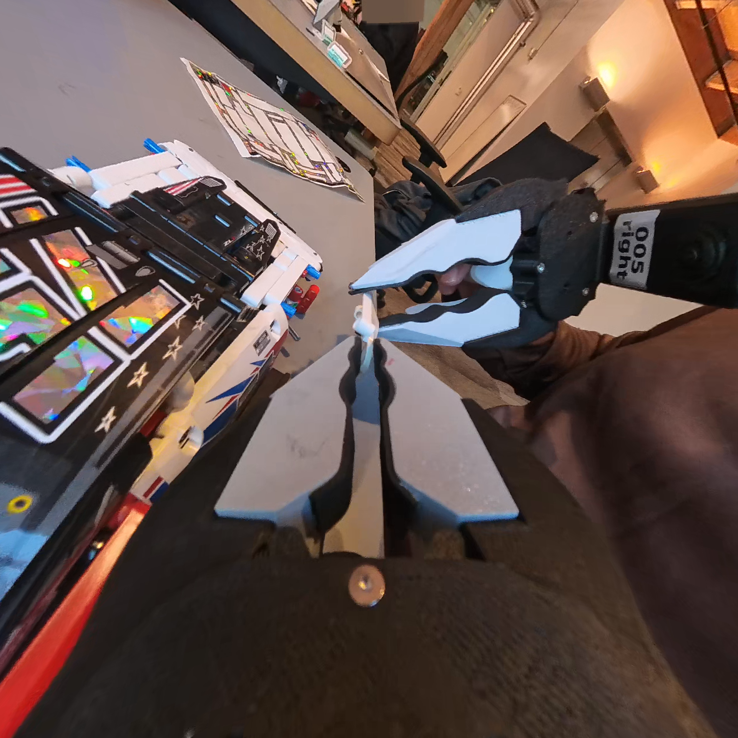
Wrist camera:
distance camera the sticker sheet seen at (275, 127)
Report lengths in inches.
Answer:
About 15.7 inches
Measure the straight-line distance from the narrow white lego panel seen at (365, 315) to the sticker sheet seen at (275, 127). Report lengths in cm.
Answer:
About 40.1 centimeters
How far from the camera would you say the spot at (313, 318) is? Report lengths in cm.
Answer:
About 23.9 centimeters
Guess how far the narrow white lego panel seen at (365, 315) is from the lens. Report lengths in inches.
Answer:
About 5.6 inches
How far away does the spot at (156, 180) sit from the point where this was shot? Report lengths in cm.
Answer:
About 14.7 centimeters
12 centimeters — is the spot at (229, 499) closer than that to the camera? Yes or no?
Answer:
Yes
